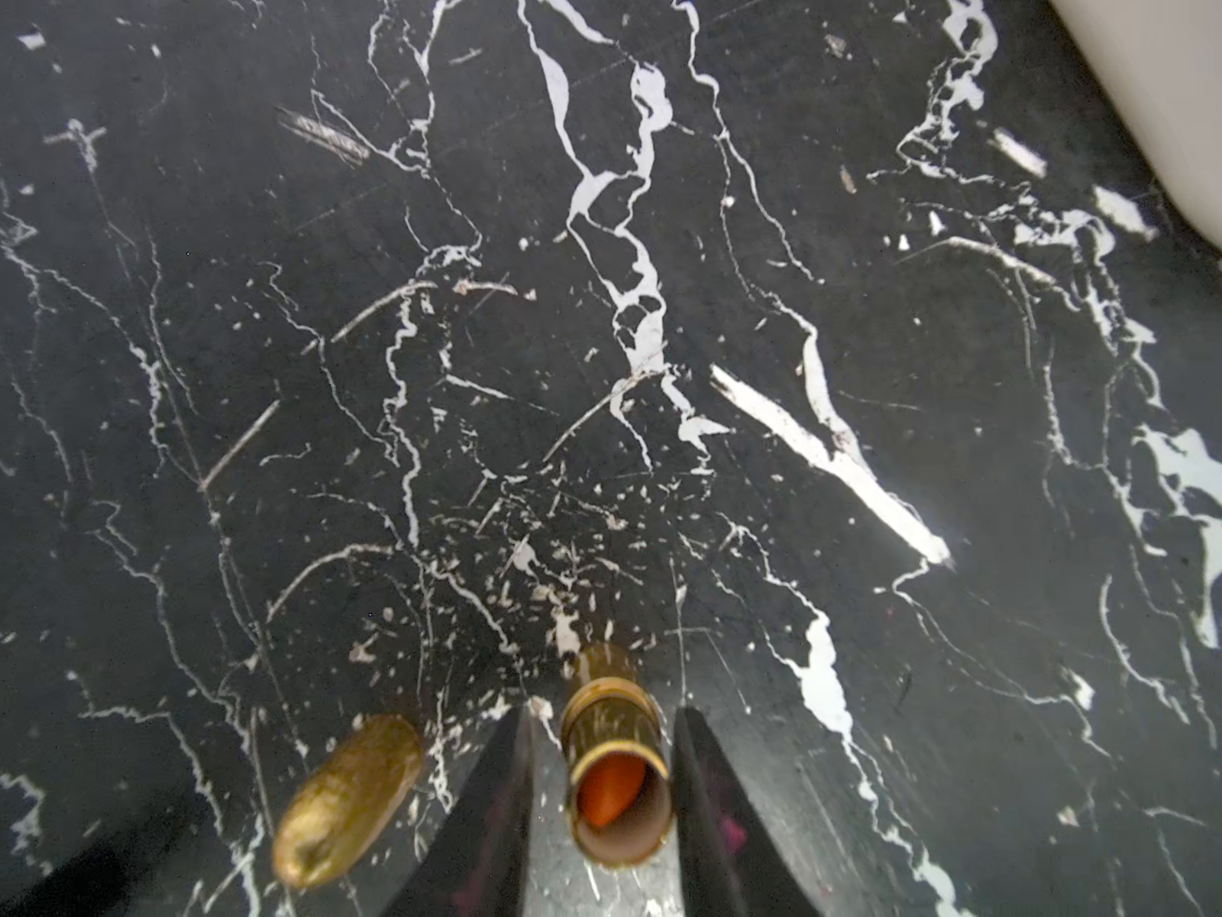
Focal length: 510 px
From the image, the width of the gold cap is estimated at 0.7 inches.
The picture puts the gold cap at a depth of 3.9 inches.
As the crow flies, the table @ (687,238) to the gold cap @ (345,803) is 5.9 inches.
